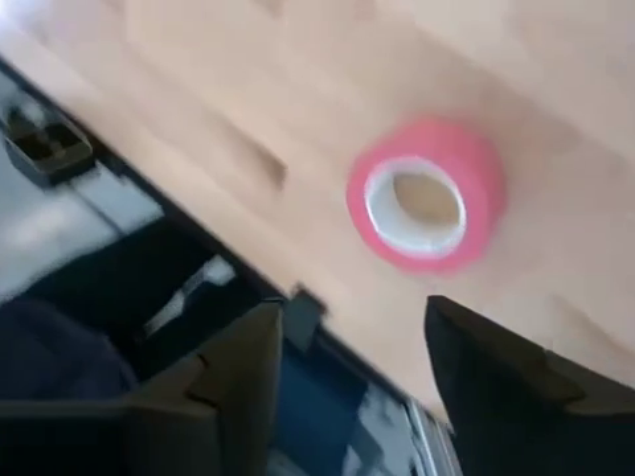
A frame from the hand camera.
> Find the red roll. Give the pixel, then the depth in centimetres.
(425, 197), 20 cm
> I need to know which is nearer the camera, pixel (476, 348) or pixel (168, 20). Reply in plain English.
Pixel (476, 348) is nearer the lens.
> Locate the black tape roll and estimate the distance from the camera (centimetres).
I don't see a black tape roll.
